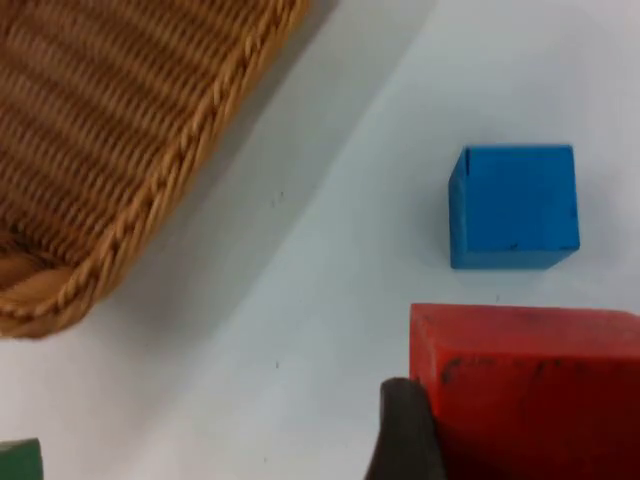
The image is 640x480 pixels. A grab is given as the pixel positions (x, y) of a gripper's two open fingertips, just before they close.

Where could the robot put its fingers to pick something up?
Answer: [[444, 161], [566, 270]]

